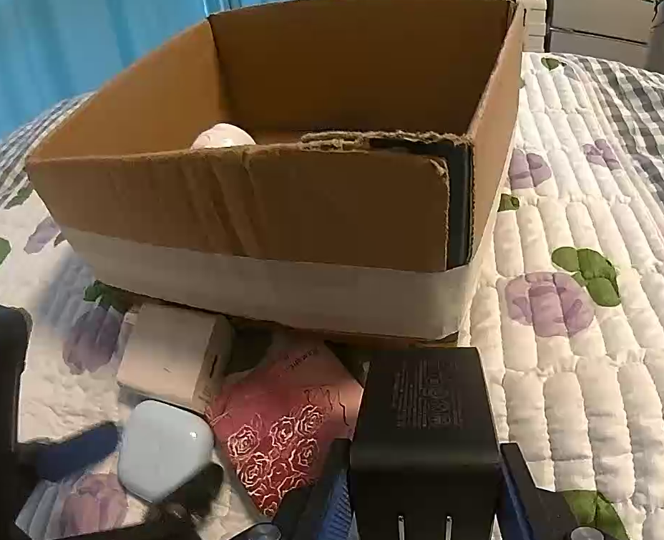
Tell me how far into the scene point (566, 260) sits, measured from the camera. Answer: About 0.207m
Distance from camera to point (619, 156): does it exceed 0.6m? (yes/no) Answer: No
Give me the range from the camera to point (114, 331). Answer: About 0.246m
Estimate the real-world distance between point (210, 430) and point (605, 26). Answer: About 1.746m
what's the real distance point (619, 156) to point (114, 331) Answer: About 0.359m
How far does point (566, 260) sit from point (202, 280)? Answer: About 0.179m
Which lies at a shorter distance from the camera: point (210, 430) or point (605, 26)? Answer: Point (210, 430)
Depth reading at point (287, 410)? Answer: About 0.190m
